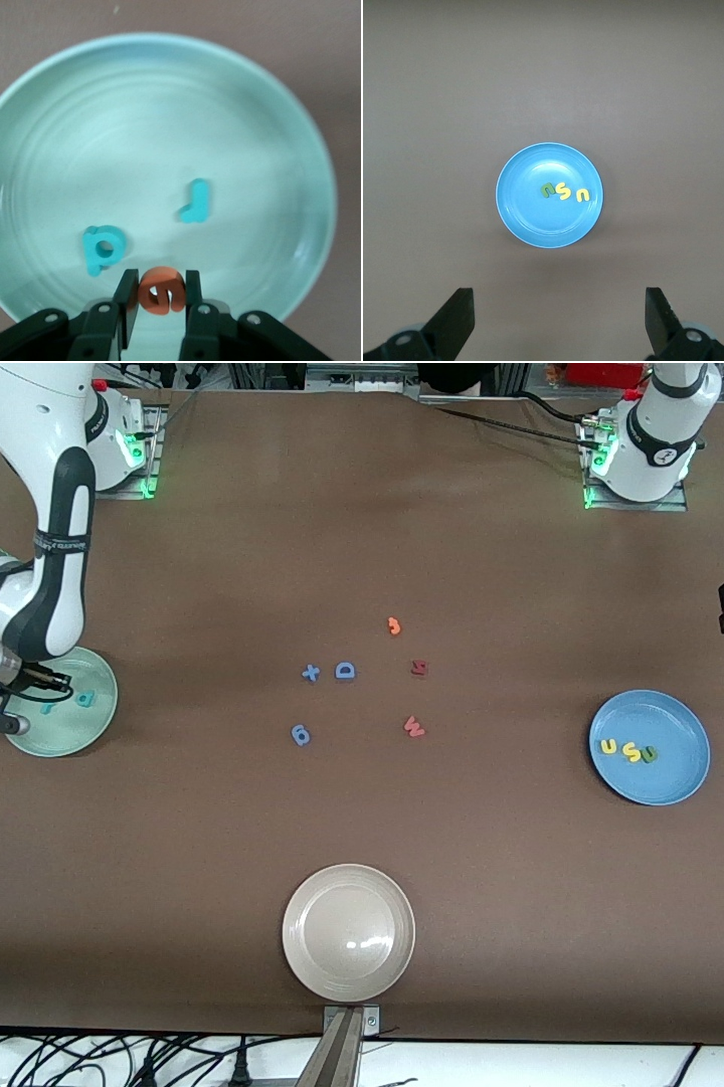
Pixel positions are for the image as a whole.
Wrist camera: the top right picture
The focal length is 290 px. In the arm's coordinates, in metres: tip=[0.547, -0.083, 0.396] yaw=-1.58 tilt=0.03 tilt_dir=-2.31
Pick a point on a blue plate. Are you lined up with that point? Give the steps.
Blue plate: at (524, 219)
Spot straight below the gripper: (569, 195)
Error right in the picture: about -0.089 m
Error up in the picture: about -0.045 m
Picture right, in the arm's axes = (cos(yaw), sin(yaw)) = (cos(-1.58), sin(-1.58)) = (-0.009, -1.000)
Picture up, in the arm's axes = (-sin(yaw), cos(yaw)) = (1.000, -0.009)
Move = error right * picture right + error up * picture up = -0.089 * (-0.009, -1.000) + (-0.045) * (1.000, -0.009) = (-0.044, 0.089) m
Goal = tip + move = (0.547, -0.083) + (-0.044, 0.089) = (0.503, 0.006) m
Length of the move = sqrt((-0.044)^2 + 0.089^2) = 0.099 m
Lined up (within 0.02 m)? 0.099 >= 0.02, so no
